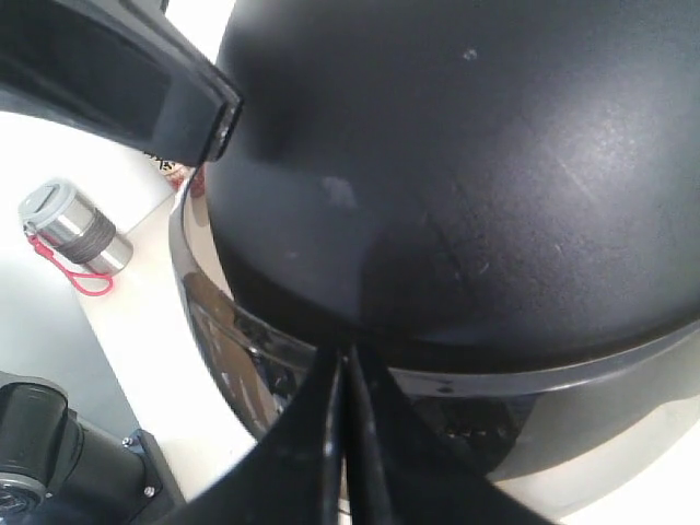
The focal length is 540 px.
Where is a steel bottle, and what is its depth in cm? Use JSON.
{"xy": [71, 229], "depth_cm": 75.7}
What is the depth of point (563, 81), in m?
0.11
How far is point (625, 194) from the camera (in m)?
0.11
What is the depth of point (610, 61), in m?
0.11
